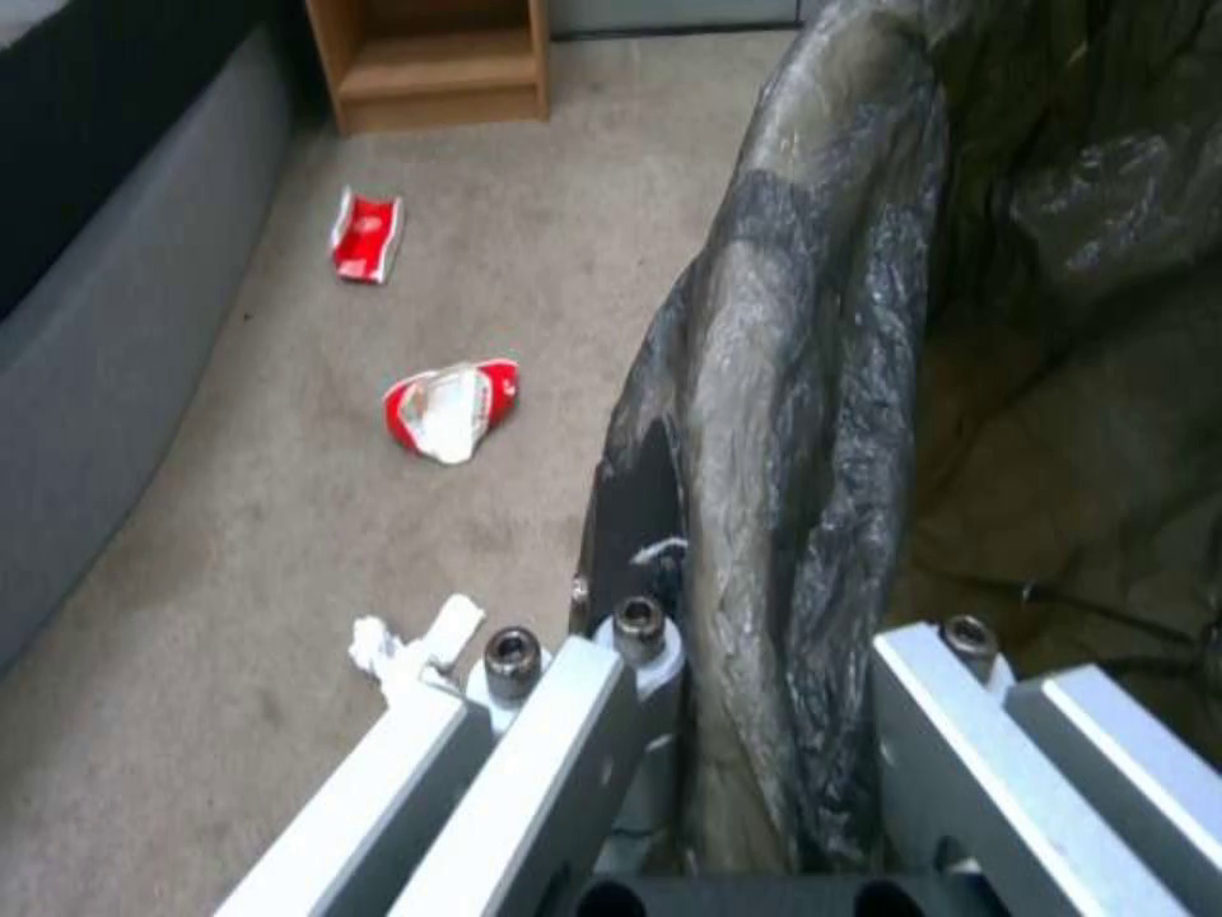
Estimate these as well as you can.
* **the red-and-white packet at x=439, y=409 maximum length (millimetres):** 146
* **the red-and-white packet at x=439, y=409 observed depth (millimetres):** 713
